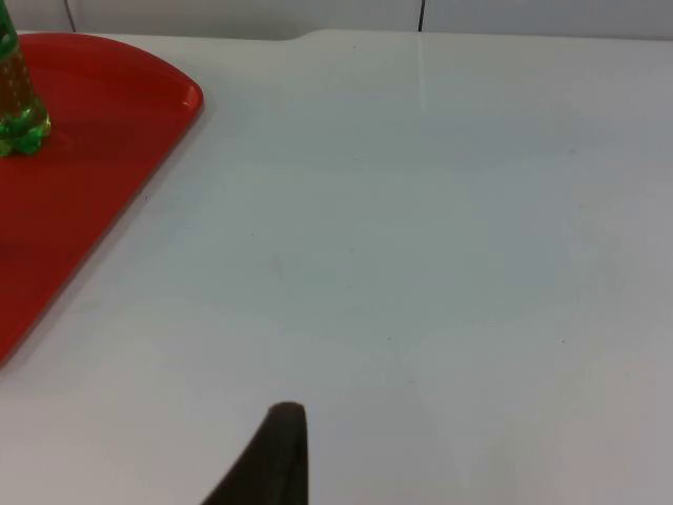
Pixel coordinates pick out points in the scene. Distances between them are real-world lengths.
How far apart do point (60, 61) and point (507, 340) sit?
20.26 inches

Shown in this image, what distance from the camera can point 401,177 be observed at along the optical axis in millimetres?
561

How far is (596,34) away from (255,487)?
76.6 centimetres

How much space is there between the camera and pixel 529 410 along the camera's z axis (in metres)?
0.416

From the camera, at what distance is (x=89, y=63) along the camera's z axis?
2.110 ft

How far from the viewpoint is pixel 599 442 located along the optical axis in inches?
15.84

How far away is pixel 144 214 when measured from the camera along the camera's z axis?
529 mm

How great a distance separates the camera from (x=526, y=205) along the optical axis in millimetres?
540

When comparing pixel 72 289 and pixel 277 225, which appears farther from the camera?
pixel 277 225

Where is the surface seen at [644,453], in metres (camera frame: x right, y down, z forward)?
(0.190, 0.113, 0.398)

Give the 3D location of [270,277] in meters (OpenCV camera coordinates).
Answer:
(-0.049, 0.005, 0.486)

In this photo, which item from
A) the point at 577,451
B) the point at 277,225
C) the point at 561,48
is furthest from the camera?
the point at 561,48

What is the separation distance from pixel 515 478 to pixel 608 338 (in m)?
0.131

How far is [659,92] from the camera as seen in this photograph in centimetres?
64.9

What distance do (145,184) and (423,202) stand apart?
9.31 inches

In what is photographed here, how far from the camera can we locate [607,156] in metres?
0.583

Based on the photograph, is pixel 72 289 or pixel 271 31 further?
pixel 271 31

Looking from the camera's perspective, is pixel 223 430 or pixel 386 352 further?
pixel 386 352

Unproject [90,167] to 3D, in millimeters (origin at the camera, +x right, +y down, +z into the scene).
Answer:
(-212, -90, 561)

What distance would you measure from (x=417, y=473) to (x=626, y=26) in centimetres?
58.0

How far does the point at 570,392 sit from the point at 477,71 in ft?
1.239

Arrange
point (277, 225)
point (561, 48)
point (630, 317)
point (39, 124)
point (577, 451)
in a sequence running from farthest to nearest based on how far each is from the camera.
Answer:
point (561, 48)
point (39, 124)
point (277, 225)
point (630, 317)
point (577, 451)

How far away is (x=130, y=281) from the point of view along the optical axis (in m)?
0.483
